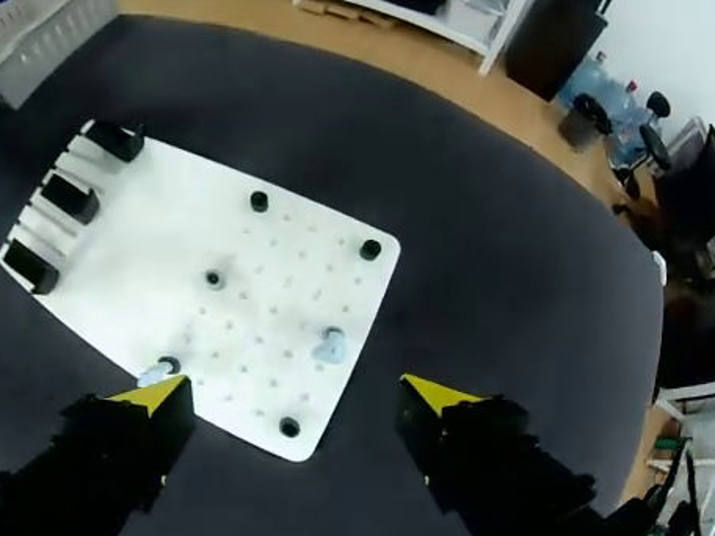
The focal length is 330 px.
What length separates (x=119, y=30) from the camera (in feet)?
0.868

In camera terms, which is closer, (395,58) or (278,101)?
(278,101)

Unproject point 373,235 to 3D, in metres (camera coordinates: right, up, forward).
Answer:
(0.011, 0.022, 0.228)

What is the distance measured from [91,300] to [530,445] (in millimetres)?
248

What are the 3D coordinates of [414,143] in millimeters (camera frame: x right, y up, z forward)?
(51, 106, 269)

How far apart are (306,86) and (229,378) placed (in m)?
0.251

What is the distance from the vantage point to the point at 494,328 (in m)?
0.231

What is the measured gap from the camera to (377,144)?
0.852 ft

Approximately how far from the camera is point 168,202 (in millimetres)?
204

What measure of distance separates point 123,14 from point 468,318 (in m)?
0.568

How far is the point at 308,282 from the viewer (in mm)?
208

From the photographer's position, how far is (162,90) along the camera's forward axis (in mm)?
242

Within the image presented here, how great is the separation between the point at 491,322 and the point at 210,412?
201 millimetres

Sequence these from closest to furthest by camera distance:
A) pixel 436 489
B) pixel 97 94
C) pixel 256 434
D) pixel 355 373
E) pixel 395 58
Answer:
pixel 436 489
pixel 256 434
pixel 355 373
pixel 97 94
pixel 395 58

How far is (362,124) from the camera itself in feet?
0.869

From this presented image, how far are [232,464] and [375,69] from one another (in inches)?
14.23

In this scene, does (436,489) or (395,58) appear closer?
(436,489)

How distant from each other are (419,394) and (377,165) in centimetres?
19.5

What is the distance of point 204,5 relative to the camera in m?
1.353

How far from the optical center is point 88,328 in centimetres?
16.6

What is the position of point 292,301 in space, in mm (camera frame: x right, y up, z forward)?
(-40, -21, 202)

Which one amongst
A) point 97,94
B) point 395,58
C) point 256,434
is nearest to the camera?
point 256,434
